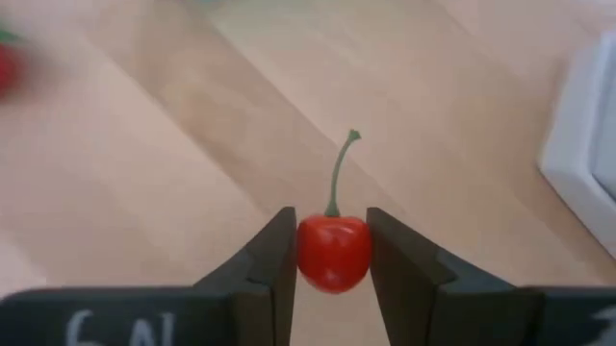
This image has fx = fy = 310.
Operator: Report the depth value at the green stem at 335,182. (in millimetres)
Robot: 155 millimetres.
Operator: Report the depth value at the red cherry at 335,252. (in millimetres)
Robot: 91 millimetres.
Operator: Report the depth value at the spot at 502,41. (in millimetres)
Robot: 165 millimetres.
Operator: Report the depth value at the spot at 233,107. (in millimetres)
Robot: 157 millimetres.
